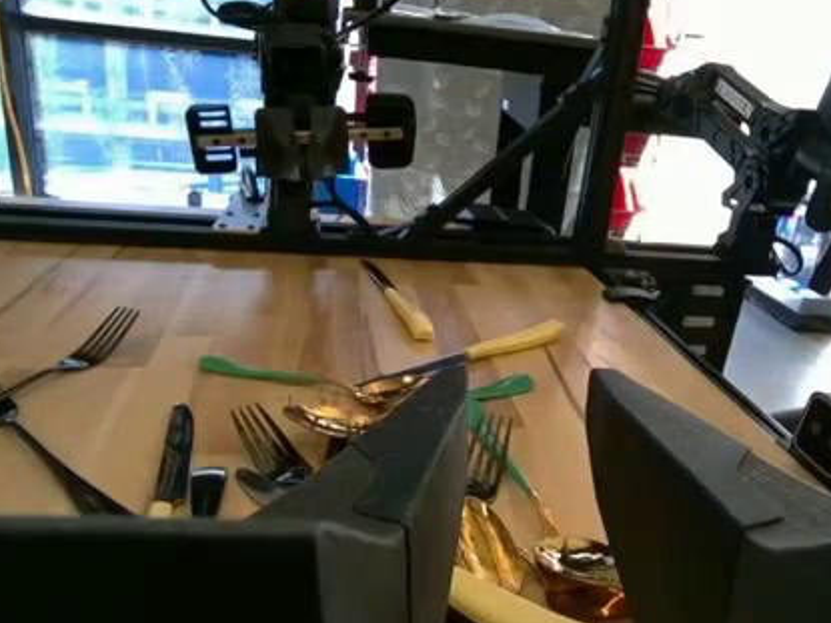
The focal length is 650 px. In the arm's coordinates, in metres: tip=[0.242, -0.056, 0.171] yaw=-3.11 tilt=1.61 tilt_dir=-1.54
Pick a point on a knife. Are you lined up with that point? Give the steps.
Knife: pixel (177, 449)
Where the gripper would land if lowered straight down: below the picture
Offset right in the picture ≈ -0.169 m
Offset up in the picture ≈ 0.237 m
Picture right, in the arm's axes = (cos(yaw), sin(yaw)) = (cos(-3.11), sin(-3.11)) = (-1.000, -0.032)
Picture up, in the arm's axes = (-sin(yaw), cos(yaw)) = (0.032, -1.000)
Move = offset right × picture right + offset up × picture up = -0.169 × (-1.000, -0.032) + 0.237 × (0.032, -1.000) = (0.177, -0.232) m
Target = tip + move = (0.242, -0.056) + (0.177, -0.232) = (0.419, -0.288) m
Distance to move = √(0.177² + (-0.232)²) = 0.292 m
Lined up (within 0.02 m)? 0.292 ≥ 0.02, so no
